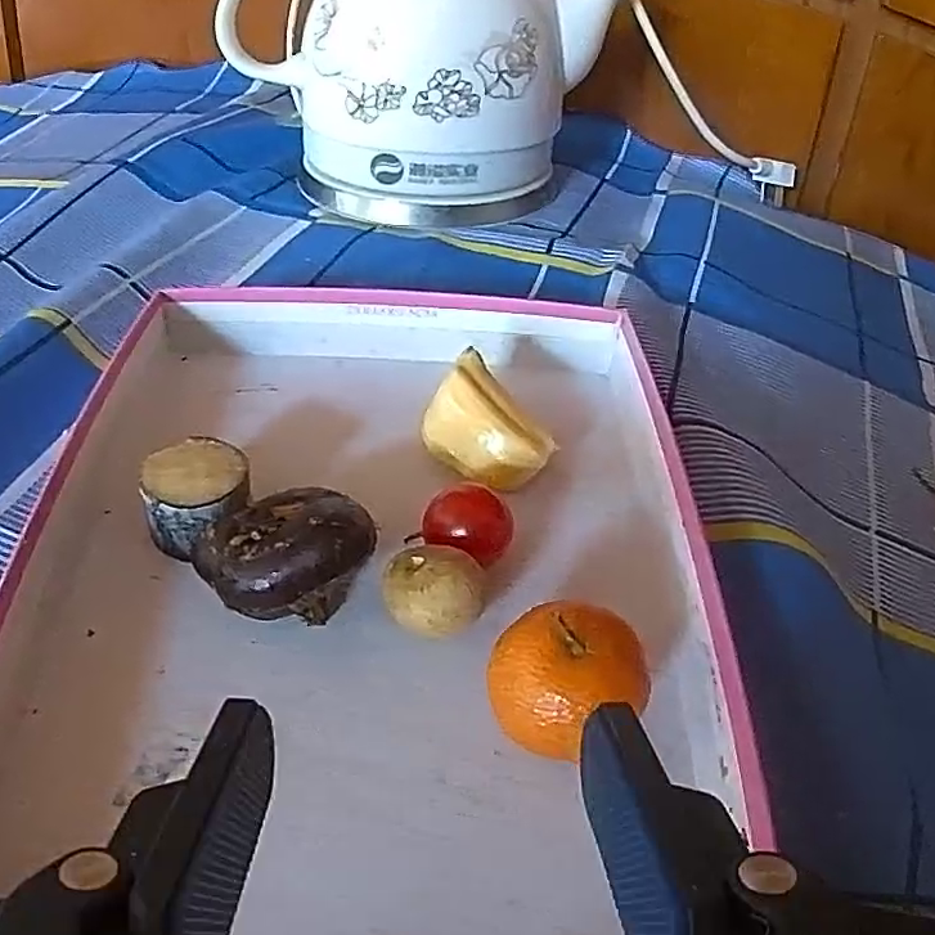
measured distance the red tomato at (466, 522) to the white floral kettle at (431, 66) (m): 0.256
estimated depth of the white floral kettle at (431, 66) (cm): 34.9
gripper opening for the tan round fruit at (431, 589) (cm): 2.8
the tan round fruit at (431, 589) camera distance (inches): 8.1
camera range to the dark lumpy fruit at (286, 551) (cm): 19.9
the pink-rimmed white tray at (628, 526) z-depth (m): 0.254
